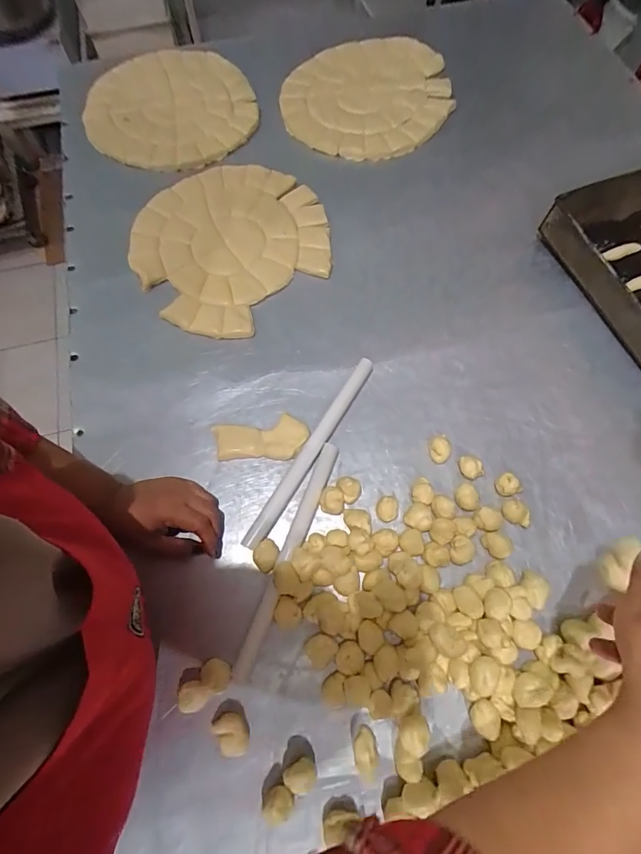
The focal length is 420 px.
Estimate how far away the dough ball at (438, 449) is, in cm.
51.7
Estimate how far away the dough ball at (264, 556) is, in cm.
46.8
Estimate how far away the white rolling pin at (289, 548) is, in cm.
46.7
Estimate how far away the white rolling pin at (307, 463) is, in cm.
51.7
